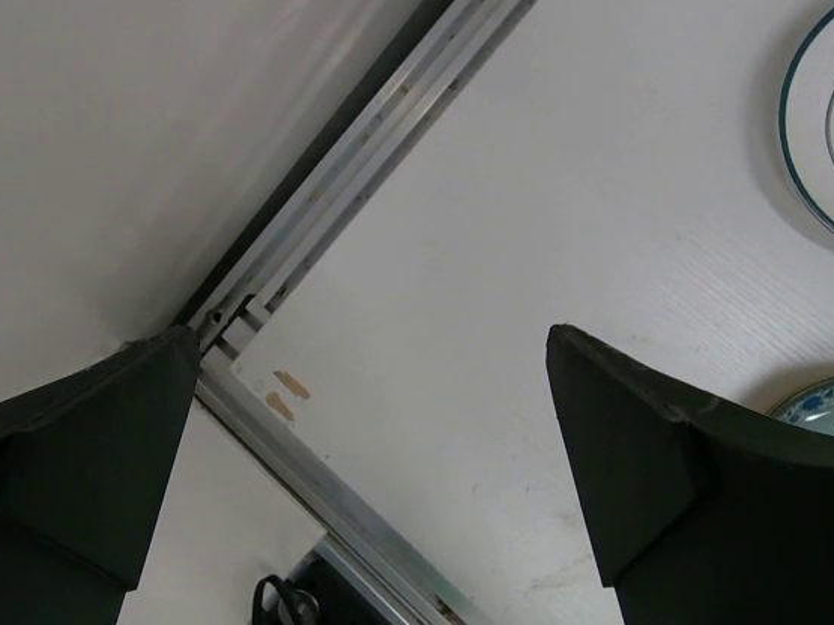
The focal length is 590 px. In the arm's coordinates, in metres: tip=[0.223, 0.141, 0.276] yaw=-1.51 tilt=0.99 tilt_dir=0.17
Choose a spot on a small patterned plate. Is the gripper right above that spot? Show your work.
Small patterned plate: pixel (831, 406)
Going straight down, the gripper lands at: (445, 328)
Gap right in the image: about 0.236 m
Gap up in the image: about -0.048 m
Image right, in the arm's axes = (cos(yaw), sin(yaw)) = (cos(-1.51), sin(-1.51)) = (0.061, -0.998)
Image up, in the arm's axes = (-sin(yaw), cos(yaw)) = (0.998, 0.061)
Move = gap right * image right + gap up * image up = 0.236 * (0.061, -0.998) + (-0.048) * (0.998, 0.061) = (-0.034, -0.238) m
Target = tip + move = (0.223, 0.141) + (-0.034, -0.238) = (0.189, -0.097) m
Length of the move = sqrt((-0.034)^2 + (-0.238)^2) = 0.240 m
Lined up (within 0.02 m)? 0.240 >= 0.02, so no
